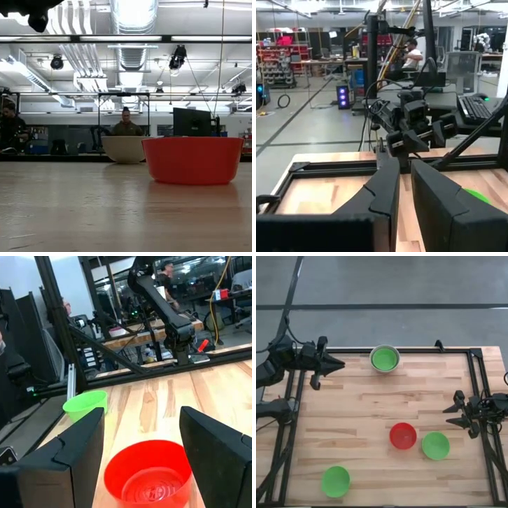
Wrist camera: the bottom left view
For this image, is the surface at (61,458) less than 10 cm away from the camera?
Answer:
Yes
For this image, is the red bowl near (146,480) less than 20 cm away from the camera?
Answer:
No
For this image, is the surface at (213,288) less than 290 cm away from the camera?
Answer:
No
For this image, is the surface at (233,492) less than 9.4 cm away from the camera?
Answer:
Yes
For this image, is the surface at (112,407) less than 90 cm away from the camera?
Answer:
Yes
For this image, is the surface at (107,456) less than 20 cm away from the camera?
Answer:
No
